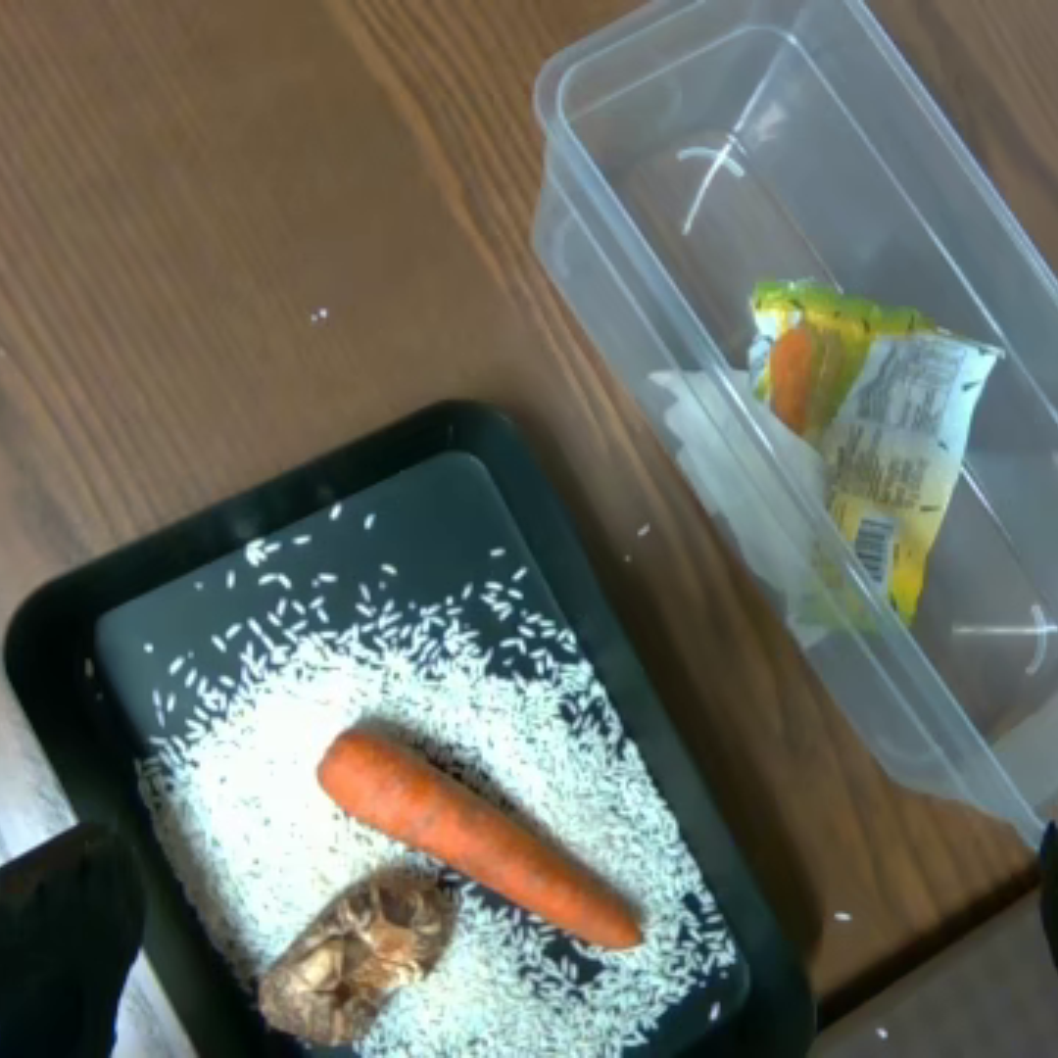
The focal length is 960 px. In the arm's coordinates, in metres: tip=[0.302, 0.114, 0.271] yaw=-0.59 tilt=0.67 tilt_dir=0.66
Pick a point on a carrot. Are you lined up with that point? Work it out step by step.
Carrot: at (383, 780)
Spot straight below the gripper: (409, 739)
Offset right in the image ≈ -0.010 m
Offset up in the image ≈ -0.013 m
Image right, in the arm's axes = (cos(yaw), sin(yaw)) = (cos(-0.59), sin(-0.59)) = (0.831, -0.556)
Image up, in the arm's axes = (-sin(yaw), cos(yaw)) = (0.556, 0.831)
Move = offset right × image right + offset up × image up = -0.010 × (0.831, -0.556) + (-0.013) × (0.556, 0.831) = (-0.016, -0.005) m
Goal = tip + move = (0.302, 0.114) + (-0.016, -0.005) = (0.286, 0.109) m
Distance to move = √((-0.016)² + (-0.005)²) = 0.017 m
Lined up (within 0.02 m)? 0.017 < 0.02, so yes
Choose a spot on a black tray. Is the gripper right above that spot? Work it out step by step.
Black tray: at (89, 730)
Spot straight below the gripper: (409, 739)
Offset right in the image ≈ -0.112 m
Offset up in the image ≈ 0.003 m
Image right, in the arm's axes = (cos(yaw), sin(yaw)) = (cos(-0.59), sin(-0.59)) = (0.831, -0.556)
Image up, in the arm's axes = (-sin(yaw), cos(yaw)) = (0.556, 0.831)
Move = offset right × image right + offset up × image up = -0.112 × (0.831, -0.556) + 0.003 × (0.556, 0.831) = (-0.091, 0.065) m
Goal = tip + move = (0.302, 0.114) + (-0.091, 0.065) = (0.211, 0.179) m
Distance to move = √((-0.091)² + 0.065²) = 0.112 m
Lined up (within 0.02 m)? 0.112 ≥ 0.02, so no
